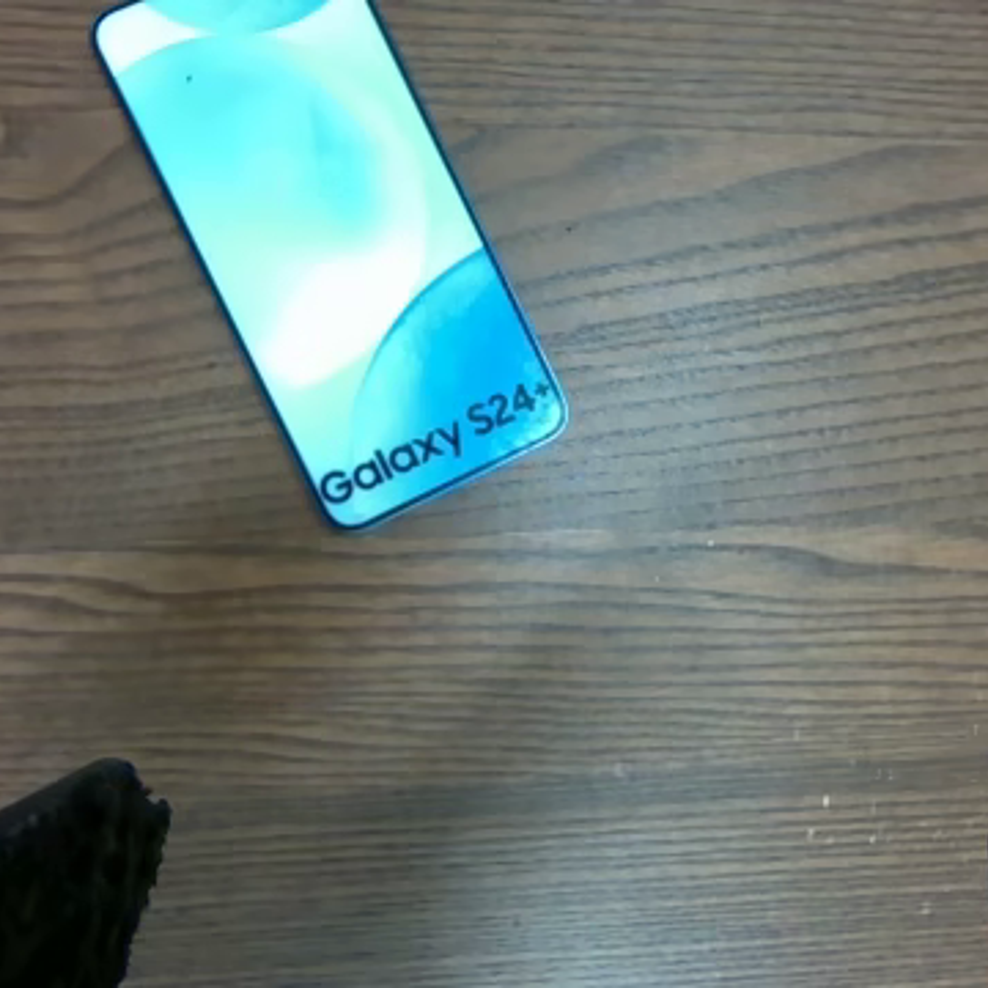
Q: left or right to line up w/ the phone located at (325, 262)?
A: left
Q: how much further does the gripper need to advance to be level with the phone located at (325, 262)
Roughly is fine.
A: 7 in
